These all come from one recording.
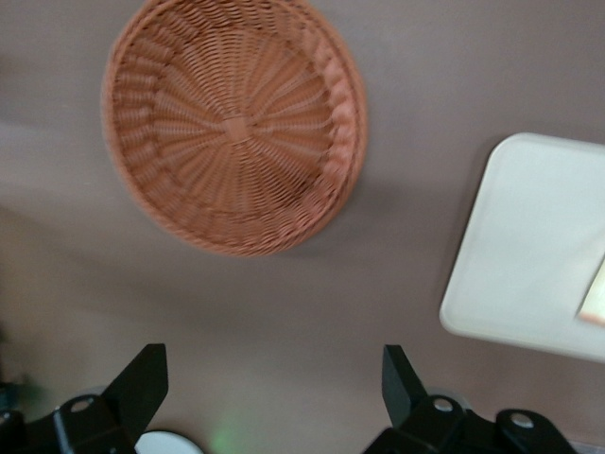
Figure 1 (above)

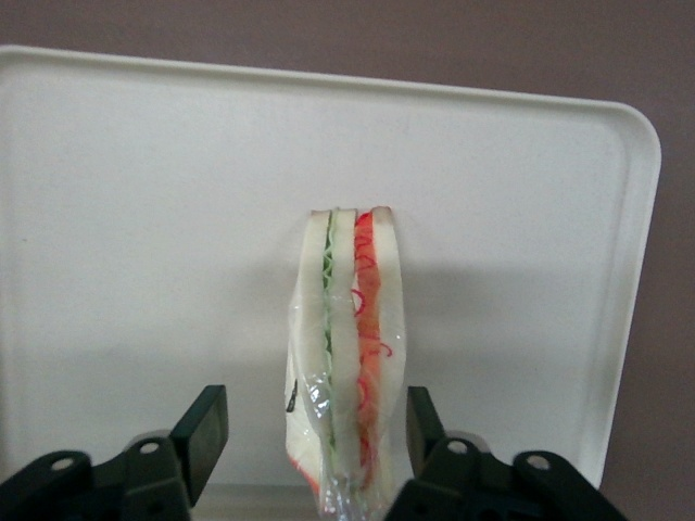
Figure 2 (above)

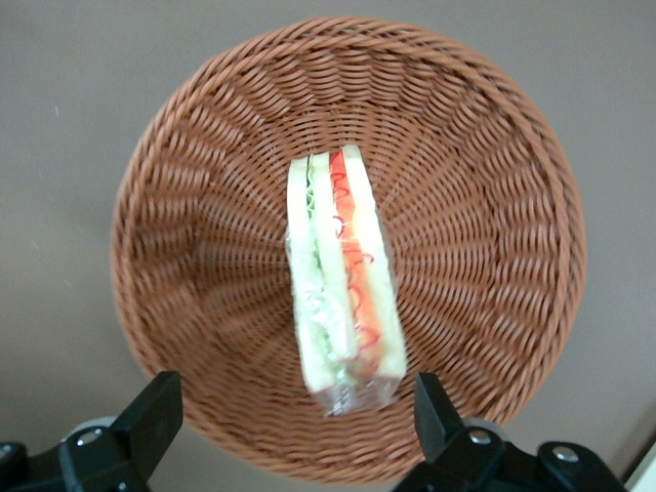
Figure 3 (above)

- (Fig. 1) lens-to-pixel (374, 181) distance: 0.453 m
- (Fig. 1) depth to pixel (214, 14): 0.386 m
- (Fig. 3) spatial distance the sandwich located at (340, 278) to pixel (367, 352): 0.038 m
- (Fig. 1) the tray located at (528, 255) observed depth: 0.463 m
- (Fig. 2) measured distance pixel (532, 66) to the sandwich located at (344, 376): 0.199 m
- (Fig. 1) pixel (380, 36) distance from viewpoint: 0.400 m
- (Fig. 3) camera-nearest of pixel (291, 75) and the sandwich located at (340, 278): the sandwich located at (340, 278)
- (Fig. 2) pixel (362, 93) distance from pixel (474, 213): 0.093 m
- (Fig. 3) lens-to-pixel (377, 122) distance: 0.272 m
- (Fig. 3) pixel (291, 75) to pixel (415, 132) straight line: 0.092 m
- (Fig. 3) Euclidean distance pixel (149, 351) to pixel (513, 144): 0.263 m
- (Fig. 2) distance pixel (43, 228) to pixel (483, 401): 0.278 m
